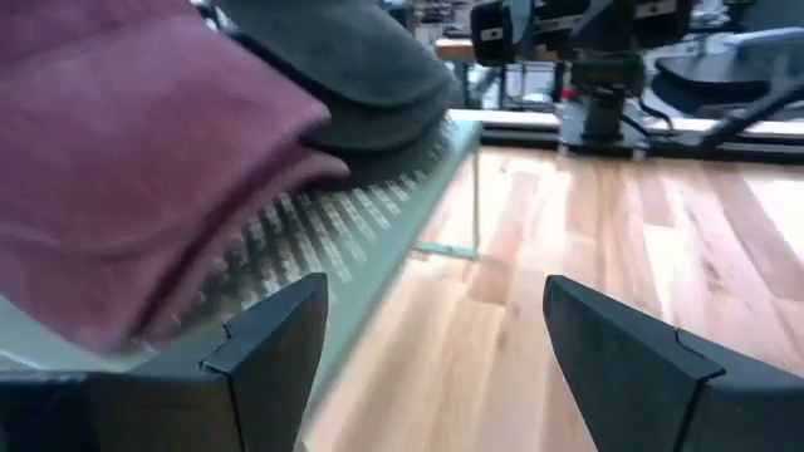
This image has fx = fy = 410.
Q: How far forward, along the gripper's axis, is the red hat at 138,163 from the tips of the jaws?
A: Roughly 59 millimetres ahead of the tips.
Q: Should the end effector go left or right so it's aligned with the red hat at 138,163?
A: Left, judging by the image.
